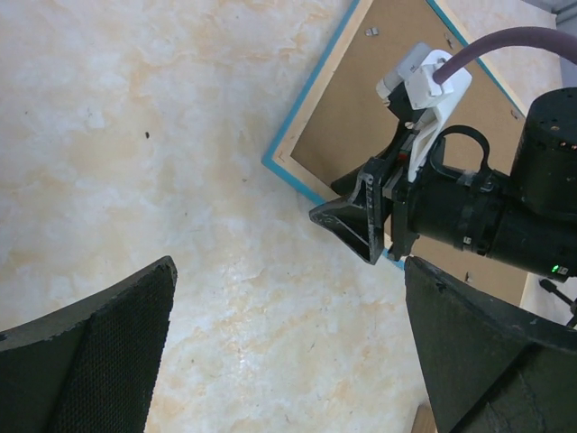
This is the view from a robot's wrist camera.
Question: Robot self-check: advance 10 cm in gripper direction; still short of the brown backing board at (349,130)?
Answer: yes

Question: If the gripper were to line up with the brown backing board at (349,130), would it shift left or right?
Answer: right

